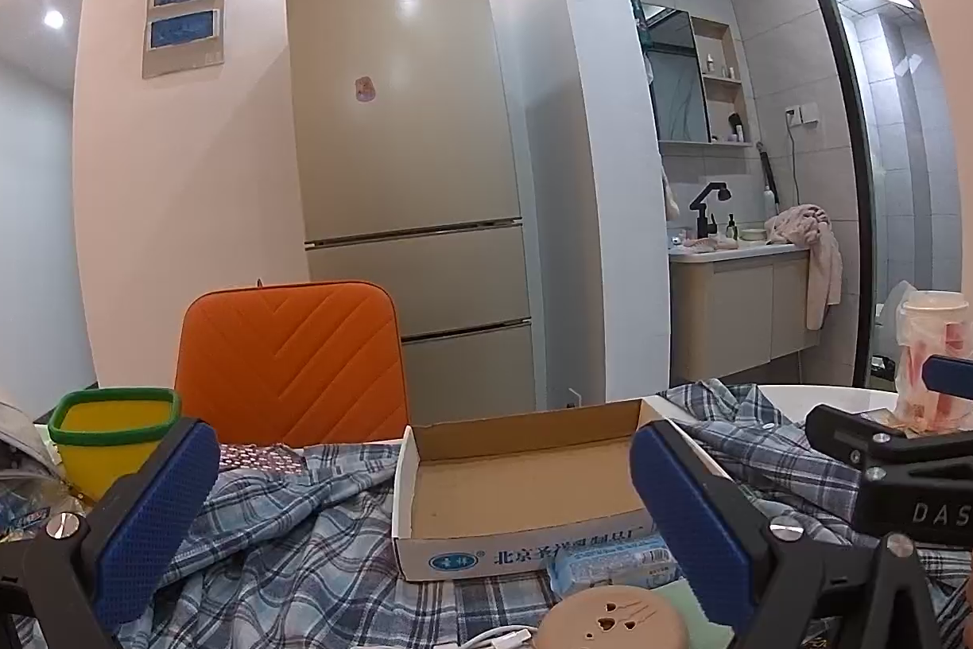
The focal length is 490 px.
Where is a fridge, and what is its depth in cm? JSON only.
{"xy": [403, 134], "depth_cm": 111.4}
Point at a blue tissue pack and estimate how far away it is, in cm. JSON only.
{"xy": [637, 561], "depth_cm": 23.8}
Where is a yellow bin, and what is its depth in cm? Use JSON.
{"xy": [111, 446], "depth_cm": 35.8}
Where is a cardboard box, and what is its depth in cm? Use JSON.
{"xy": [486, 497], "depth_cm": 38.5}
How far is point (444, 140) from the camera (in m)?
1.130
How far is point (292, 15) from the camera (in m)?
1.051
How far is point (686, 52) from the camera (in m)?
1.709
